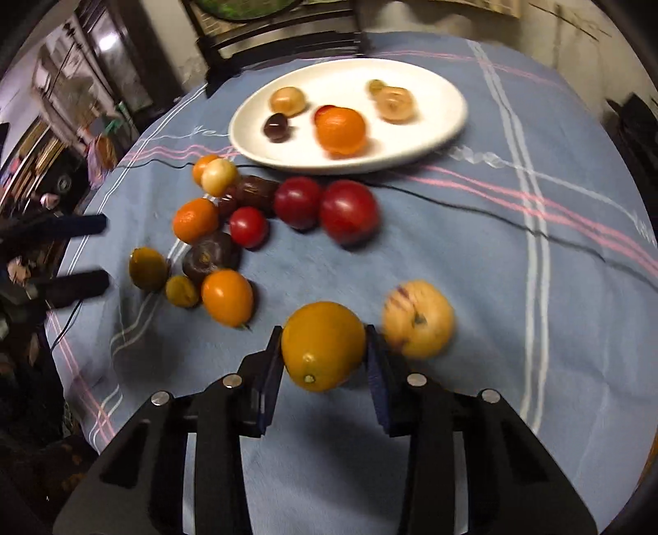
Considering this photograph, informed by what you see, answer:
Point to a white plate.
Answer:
(444, 123)

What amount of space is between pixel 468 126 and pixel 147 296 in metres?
0.36

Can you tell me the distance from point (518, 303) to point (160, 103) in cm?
180.4

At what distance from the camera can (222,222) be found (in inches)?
8.34

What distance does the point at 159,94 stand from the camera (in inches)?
38.88

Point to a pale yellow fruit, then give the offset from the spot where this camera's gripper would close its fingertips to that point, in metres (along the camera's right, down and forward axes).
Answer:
(418, 324), offset (0.044, -0.009, -0.013)

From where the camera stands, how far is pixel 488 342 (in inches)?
4.80

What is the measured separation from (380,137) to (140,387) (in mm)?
314

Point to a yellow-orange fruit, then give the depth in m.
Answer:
(323,345), 0.092 m

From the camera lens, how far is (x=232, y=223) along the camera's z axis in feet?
0.59

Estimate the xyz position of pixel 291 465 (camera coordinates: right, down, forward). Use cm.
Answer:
(-2.0, 11.7, 11.5)

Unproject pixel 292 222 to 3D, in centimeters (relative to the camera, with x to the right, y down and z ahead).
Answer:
(-2.4, -3.2, 17.6)

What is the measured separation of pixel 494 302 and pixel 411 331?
6.5 cm

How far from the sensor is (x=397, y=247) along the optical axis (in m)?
0.16

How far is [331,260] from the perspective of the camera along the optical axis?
173 mm

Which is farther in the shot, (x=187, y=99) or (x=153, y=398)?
(x=187, y=99)

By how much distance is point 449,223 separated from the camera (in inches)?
6.37

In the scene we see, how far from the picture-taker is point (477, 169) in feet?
0.57

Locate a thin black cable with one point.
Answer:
(472,210)

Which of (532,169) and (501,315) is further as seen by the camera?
(532,169)

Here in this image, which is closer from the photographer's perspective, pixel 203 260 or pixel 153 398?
pixel 153 398
